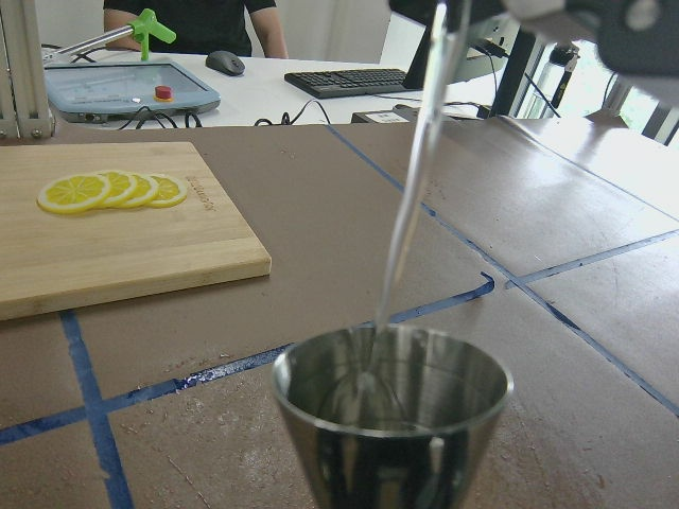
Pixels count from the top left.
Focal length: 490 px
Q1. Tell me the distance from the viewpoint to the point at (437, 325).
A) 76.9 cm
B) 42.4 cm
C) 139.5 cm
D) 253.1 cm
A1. B) 42.4 cm

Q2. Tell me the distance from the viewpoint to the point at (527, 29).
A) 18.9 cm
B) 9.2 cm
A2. B) 9.2 cm

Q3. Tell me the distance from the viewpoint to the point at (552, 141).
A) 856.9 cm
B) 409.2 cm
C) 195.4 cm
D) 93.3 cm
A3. D) 93.3 cm

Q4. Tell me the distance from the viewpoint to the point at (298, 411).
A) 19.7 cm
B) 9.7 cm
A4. B) 9.7 cm

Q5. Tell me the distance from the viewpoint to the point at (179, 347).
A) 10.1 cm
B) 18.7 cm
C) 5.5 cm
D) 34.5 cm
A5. D) 34.5 cm

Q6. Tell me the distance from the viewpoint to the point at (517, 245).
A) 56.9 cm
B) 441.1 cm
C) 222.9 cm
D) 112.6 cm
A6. A) 56.9 cm

